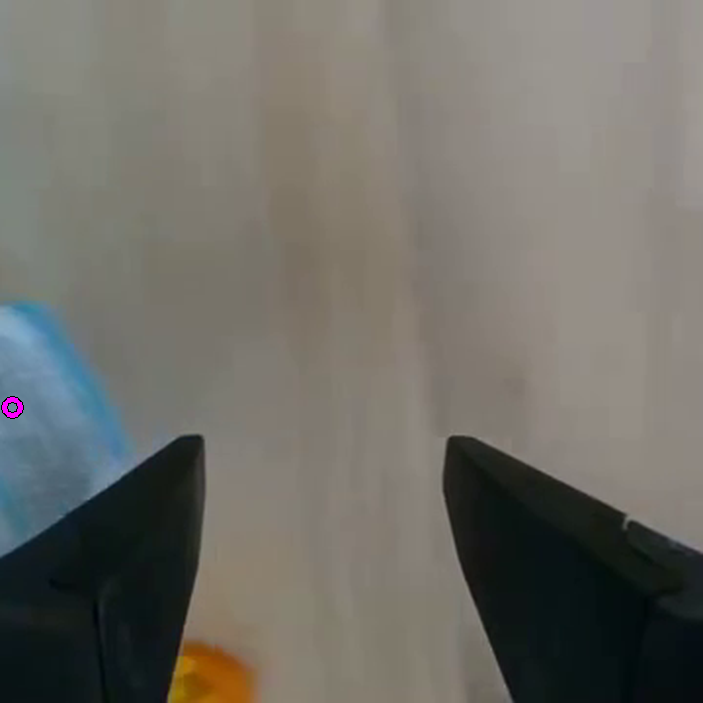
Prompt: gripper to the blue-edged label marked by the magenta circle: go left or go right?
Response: Left

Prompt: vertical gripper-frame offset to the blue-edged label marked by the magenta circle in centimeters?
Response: Up: 1.0 centimeters

